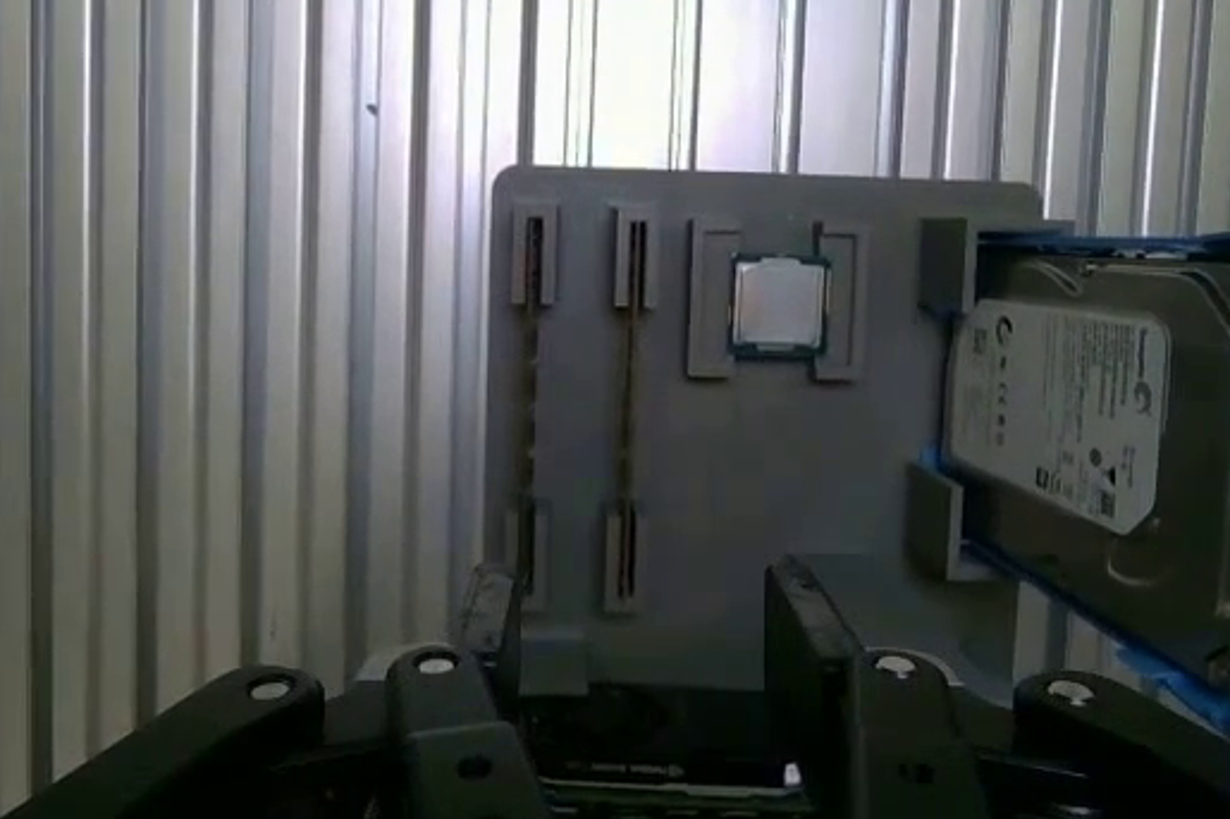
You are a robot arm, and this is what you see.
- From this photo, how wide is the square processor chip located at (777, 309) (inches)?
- 1.3 in
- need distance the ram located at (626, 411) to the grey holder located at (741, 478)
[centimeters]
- 5.1 cm
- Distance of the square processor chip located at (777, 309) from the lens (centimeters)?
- 34.0 cm
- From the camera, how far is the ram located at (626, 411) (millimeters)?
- 350 mm
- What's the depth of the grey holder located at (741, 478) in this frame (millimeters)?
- 356 mm
